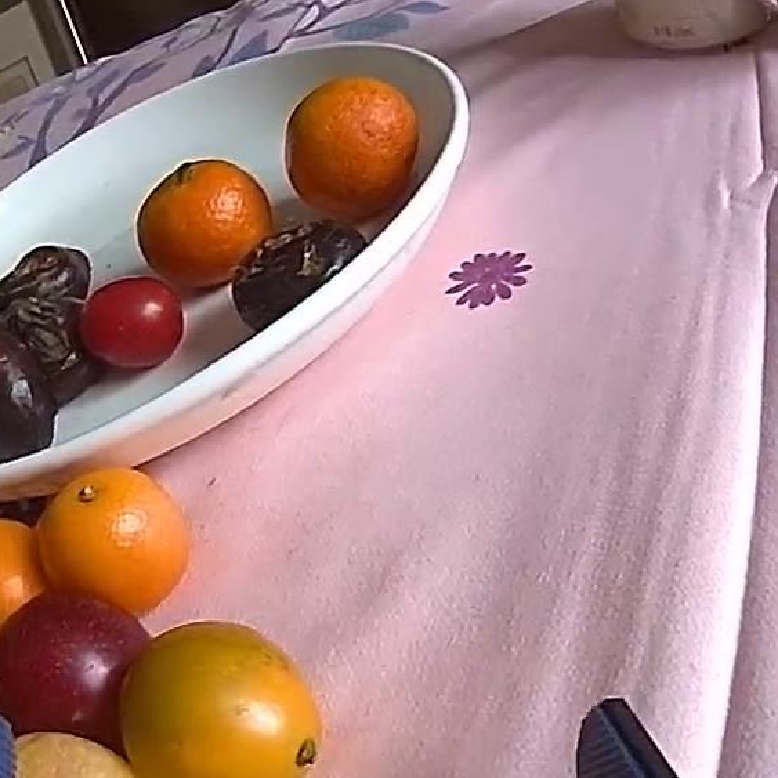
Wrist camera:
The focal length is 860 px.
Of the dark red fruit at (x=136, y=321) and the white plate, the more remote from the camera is the white plate.
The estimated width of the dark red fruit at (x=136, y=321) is 3.2 cm.
